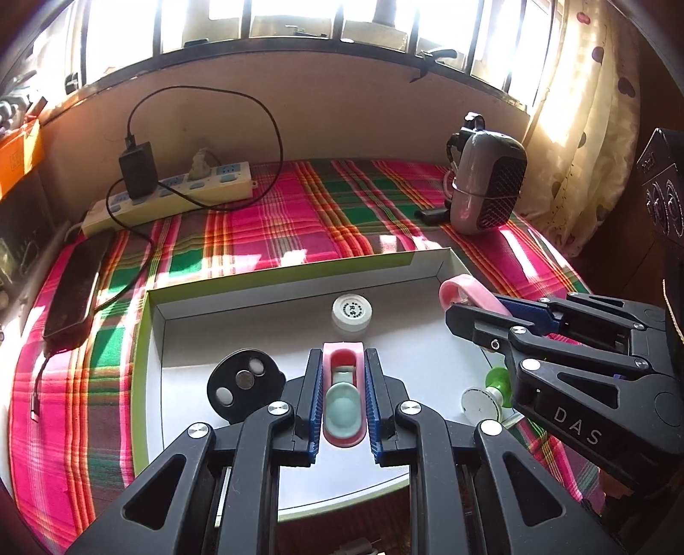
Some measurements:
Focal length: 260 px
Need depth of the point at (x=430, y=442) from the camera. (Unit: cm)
It's roughly 6 cm from the lens.
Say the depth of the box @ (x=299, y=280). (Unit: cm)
18 cm.
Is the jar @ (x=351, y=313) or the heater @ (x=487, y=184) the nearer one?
Going with the jar.
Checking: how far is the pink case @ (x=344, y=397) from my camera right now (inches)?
4 in from the camera.
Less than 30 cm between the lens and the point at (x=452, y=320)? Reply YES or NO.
YES
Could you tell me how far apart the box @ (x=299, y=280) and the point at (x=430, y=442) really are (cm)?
I'd say 14 cm.
